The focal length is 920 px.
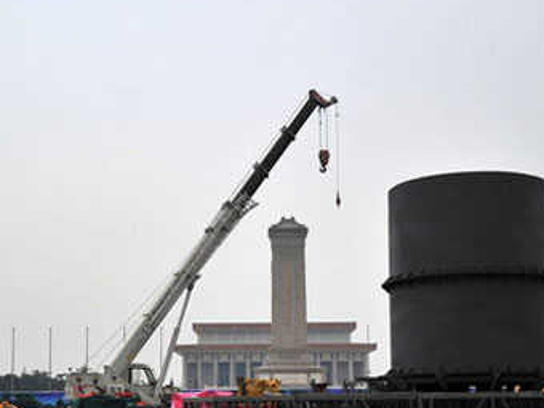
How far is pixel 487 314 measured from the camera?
825 inches

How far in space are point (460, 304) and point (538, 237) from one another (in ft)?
8.65

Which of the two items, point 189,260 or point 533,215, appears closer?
point 533,215

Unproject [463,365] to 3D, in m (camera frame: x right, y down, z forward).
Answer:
(4.36, 3.70, 20.87)

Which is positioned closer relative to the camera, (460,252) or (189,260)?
(460,252)

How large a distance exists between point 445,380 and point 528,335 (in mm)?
2208

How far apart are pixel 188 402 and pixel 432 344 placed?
6668 millimetres

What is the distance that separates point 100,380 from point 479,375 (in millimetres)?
20356

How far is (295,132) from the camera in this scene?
3911 centimetres

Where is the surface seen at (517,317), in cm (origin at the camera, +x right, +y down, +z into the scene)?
(563, 262, 2112)

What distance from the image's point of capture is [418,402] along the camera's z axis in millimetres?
18633

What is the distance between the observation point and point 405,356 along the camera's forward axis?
21.9 meters

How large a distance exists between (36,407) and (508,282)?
171ft

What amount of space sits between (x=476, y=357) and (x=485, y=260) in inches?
88.0

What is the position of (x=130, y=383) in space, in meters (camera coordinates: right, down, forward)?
(-5.94, 7.53, 37.94)

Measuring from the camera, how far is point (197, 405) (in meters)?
24.0

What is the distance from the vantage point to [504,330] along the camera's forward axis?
68.8ft

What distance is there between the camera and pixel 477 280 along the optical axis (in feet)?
69.1

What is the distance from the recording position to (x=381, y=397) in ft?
63.1

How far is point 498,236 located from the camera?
21.3 meters
